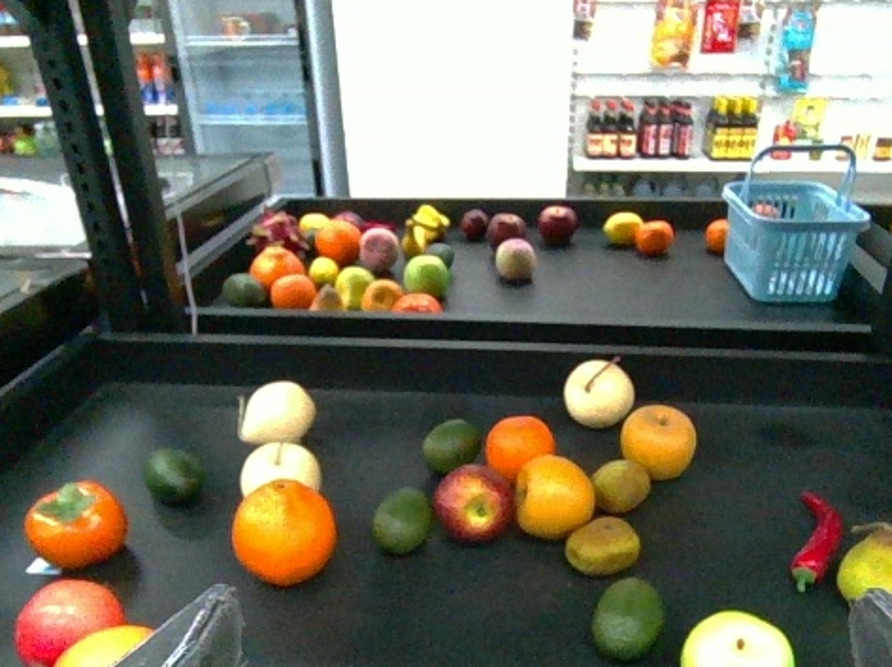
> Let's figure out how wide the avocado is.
5.5 cm
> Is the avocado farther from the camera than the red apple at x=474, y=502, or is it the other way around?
The red apple
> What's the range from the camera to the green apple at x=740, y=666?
55.8 cm
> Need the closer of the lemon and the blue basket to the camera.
The blue basket
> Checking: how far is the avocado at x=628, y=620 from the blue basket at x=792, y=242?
96.6 cm
